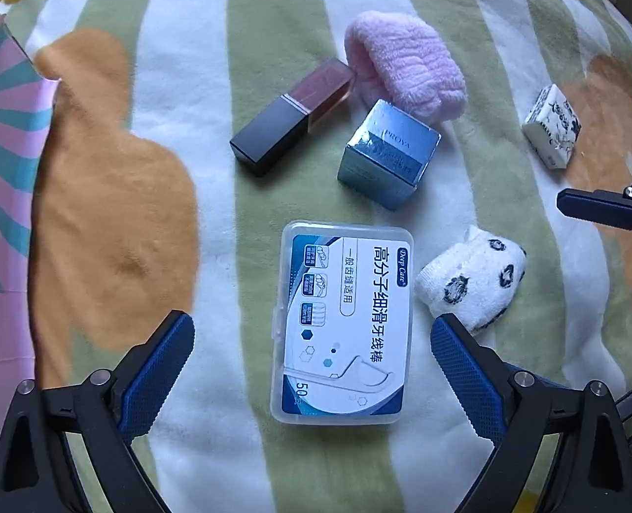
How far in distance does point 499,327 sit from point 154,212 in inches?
8.53

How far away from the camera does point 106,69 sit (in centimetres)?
16.6

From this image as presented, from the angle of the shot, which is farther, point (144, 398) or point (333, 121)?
point (333, 121)

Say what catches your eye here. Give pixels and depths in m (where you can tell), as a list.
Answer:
- soft striped green-and-white blanket (195,53)
- dark lipstick (292,117): 0.150 m
- white printed tissue pack (552,126)
- clear plastic floss-pick box (342,321)
- pink fluffy band (405,65)
- blue cube box (388,154): 0.133 m

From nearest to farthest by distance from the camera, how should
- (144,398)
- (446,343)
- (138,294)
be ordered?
(144,398) < (446,343) < (138,294)

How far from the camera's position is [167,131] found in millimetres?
164

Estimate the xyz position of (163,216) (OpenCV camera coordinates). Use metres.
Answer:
(-0.088, -0.022, 0.158)

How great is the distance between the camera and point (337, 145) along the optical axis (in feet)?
0.55

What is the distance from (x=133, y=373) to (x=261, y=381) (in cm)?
8.8

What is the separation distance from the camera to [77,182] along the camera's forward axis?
0.16 meters

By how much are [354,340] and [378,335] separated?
1.1 cm

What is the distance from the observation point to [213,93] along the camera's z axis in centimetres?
16.5

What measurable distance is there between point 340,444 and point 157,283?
0.14 m

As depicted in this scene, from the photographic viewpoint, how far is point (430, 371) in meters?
0.15

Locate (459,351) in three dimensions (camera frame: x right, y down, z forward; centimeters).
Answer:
(4.8, 3.2, 9.0)

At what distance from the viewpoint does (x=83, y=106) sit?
160mm

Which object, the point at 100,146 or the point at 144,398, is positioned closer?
the point at 144,398

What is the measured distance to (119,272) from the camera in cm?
15.1
